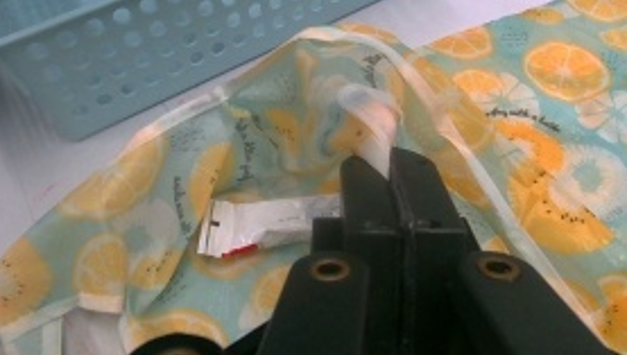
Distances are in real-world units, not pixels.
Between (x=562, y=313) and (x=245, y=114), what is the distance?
18.4 cm

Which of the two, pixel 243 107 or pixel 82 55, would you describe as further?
pixel 82 55

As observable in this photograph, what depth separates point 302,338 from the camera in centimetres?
5.9

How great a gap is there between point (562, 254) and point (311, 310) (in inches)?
6.42

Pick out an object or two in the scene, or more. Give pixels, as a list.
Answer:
- pale strap (370, 123)

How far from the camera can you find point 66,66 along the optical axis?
0.261m

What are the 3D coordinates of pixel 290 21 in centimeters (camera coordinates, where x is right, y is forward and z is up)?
(-1.5, 32.0, 10.2)

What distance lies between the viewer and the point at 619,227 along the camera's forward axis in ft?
0.745

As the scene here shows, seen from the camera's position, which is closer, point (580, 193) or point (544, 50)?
point (580, 193)

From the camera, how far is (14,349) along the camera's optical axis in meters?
0.216

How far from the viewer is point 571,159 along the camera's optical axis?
252 mm

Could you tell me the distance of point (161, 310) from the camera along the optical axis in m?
0.228

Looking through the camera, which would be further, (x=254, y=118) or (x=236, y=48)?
(x=236, y=48)

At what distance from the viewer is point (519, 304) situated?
0.064 metres

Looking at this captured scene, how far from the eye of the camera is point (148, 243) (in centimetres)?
23.0

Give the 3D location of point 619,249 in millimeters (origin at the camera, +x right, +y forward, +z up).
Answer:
(121, 189, -29)

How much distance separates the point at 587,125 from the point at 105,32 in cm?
26.5

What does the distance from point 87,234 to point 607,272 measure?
213mm
